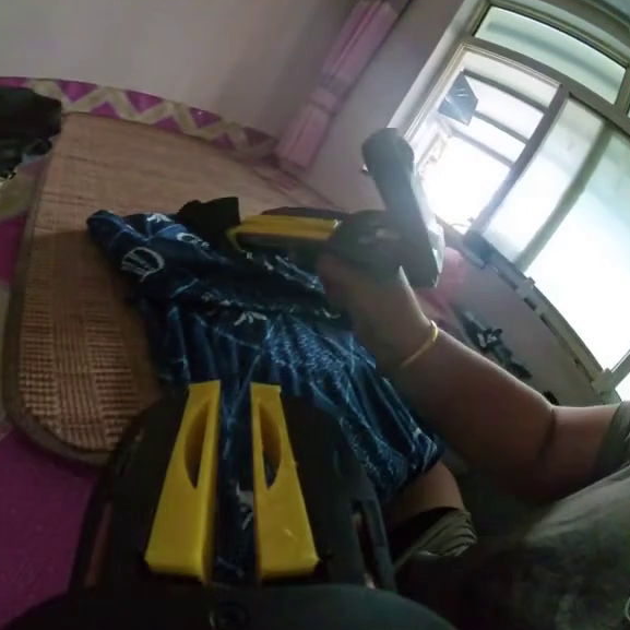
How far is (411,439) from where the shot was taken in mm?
531

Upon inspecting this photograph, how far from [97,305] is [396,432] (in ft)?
1.750

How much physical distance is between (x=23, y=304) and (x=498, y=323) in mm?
2037

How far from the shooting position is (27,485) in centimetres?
16.8

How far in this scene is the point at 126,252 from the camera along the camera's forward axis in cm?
43.9

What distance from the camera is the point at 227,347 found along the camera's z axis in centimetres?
43.0

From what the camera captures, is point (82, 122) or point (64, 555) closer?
point (64, 555)

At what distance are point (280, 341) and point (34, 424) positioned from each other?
0.378m

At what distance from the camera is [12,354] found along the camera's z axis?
235 millimetres

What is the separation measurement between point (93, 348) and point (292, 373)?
281 millimetres

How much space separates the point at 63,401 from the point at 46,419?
0.031m

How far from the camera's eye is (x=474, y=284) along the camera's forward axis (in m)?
1.800

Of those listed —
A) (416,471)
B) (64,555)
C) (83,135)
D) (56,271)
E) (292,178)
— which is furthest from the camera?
(292,178)

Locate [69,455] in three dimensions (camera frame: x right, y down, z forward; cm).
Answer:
(-23.4, 12.9, 21.0)

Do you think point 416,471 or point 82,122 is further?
point 82,122

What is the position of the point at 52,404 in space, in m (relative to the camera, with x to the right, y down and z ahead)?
(-0.265, 0.081, 0.228)

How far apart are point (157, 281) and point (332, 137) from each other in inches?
104.18

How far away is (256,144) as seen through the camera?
8.984 feet

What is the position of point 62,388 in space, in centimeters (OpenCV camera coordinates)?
(-26.7, 6.8, 24.9)

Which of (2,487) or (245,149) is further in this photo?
(245,149)

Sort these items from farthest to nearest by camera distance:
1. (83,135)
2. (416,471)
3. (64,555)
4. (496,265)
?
(496,265) > (83,135) > (416,471) > (64,555)

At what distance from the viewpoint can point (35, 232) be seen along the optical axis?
1.331 ft

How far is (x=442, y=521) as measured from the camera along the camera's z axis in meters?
0.703
